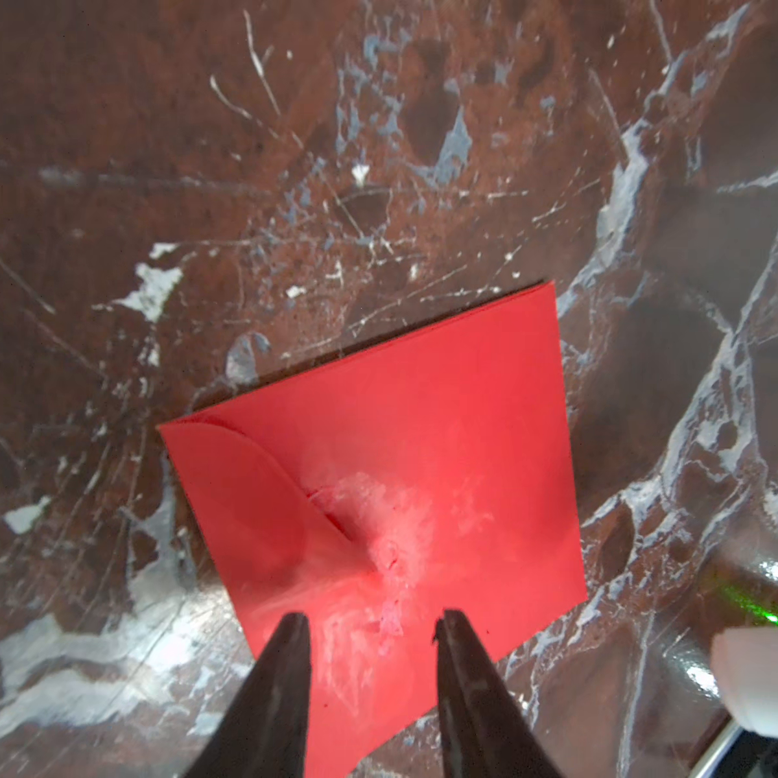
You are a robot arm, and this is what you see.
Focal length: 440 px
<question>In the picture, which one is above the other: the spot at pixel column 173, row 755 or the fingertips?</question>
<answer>The fingertips</answer>
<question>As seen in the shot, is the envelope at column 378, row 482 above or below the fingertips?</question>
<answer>Above</answer>
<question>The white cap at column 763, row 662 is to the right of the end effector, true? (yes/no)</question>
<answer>Yes</answer>
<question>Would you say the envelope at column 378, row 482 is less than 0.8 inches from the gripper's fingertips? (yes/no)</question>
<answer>No</answer>
